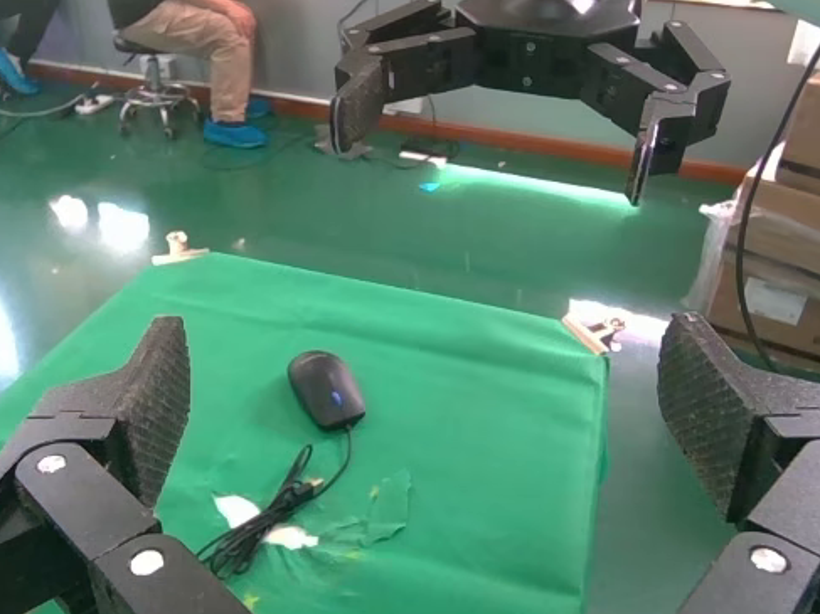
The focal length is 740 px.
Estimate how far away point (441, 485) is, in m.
0.671
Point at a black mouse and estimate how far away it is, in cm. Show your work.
Location: (325, 391)
Edges: (299, 404), (354, 377)
Size in the image = √((354 − 299)² + (404 − 377)²) = 61 px
Physical size ≈ 6.1 cm
Distance = focal length × physical size / size in the image = 740 × 6.1 / 61 = 74.0 cm
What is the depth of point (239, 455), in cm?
69.2
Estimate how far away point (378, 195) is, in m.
2.881
